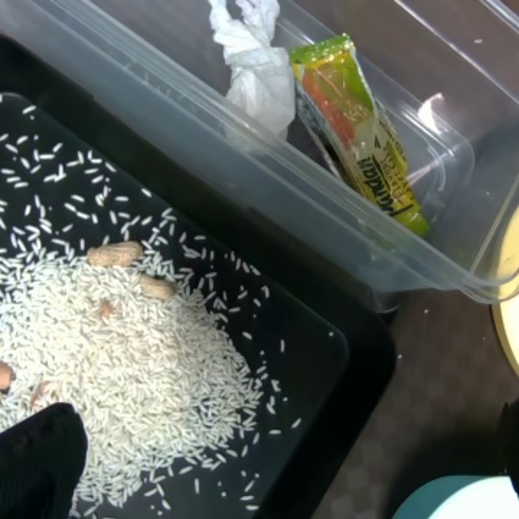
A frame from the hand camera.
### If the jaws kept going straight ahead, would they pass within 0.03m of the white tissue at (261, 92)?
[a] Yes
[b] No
b

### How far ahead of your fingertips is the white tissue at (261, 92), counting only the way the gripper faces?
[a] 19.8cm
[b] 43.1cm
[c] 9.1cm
a

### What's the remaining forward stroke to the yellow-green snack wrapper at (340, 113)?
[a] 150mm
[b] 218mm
b

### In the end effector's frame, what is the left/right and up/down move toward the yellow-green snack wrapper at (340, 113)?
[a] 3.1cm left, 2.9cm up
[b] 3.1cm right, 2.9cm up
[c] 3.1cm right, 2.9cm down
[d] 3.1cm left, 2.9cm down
b

